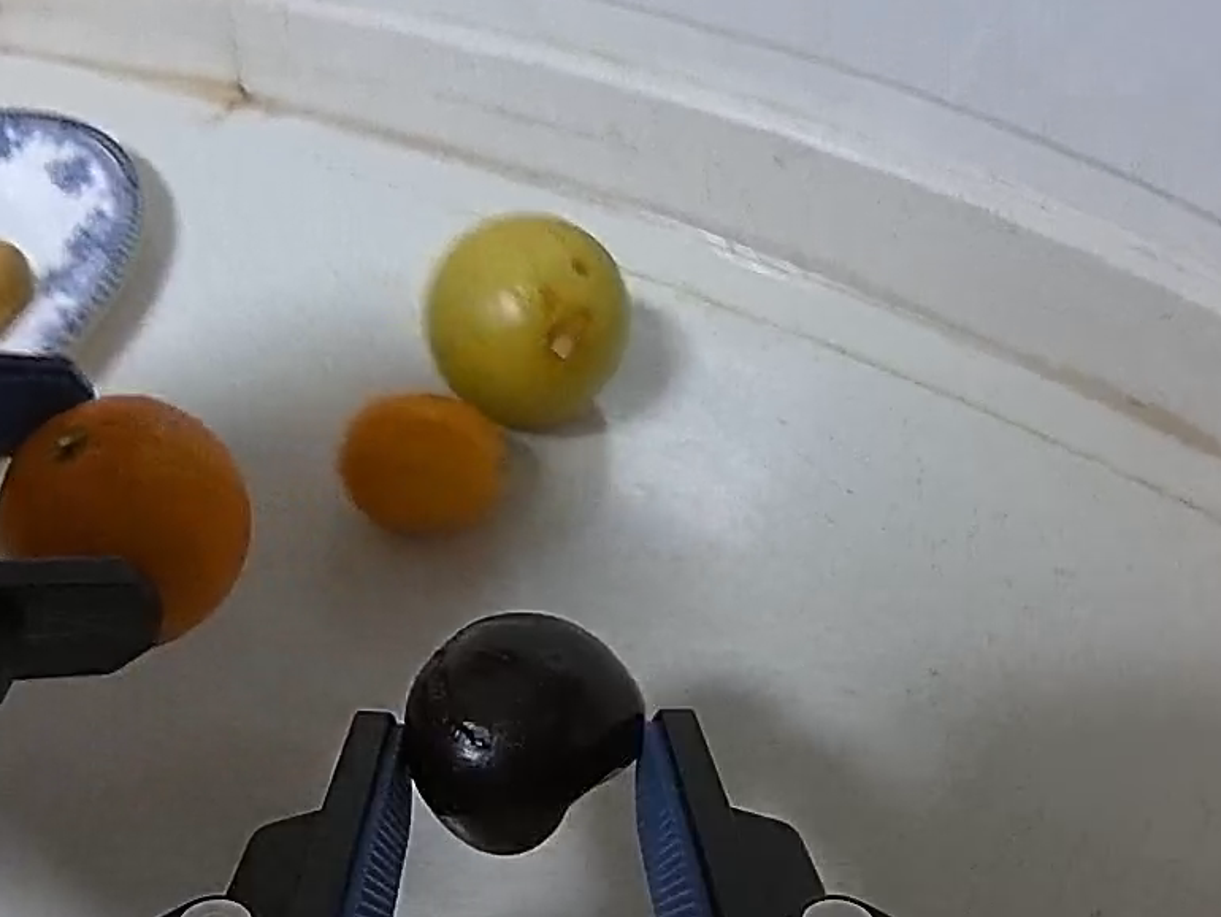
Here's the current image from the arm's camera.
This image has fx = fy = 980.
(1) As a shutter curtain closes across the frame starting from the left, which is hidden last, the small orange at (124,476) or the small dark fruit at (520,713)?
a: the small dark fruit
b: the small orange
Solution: a
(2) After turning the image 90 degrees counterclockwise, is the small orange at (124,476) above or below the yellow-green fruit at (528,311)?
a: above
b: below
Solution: b
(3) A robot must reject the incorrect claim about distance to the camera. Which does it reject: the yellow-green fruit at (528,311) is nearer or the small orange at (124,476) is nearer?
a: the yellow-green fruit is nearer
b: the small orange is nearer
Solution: a
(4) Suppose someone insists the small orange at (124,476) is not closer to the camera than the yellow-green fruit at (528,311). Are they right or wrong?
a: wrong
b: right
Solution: a
